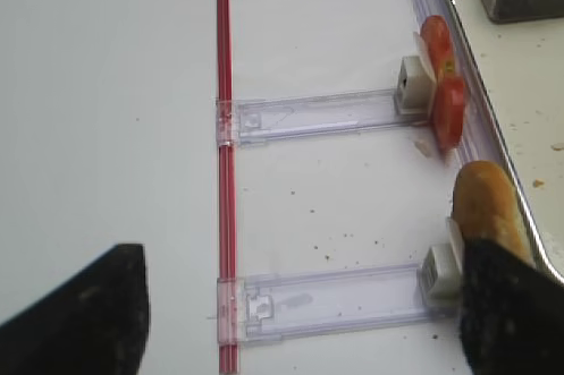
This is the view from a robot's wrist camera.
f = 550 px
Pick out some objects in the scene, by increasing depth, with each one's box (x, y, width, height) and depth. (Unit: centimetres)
- bread bun: [452, 161, 81, 104]; 27.2 cm
- clear plastic strip: [218, 264, 239, 80]; 33.1 cm
- red tomato slice: [431, 76, 34, 75]; 34.9 cm
- red tomato slice: [420, 16, 35, 67]; 37.1 cm
- clear plastic strip: [217, 88, 211, 58]; 40.9 cm

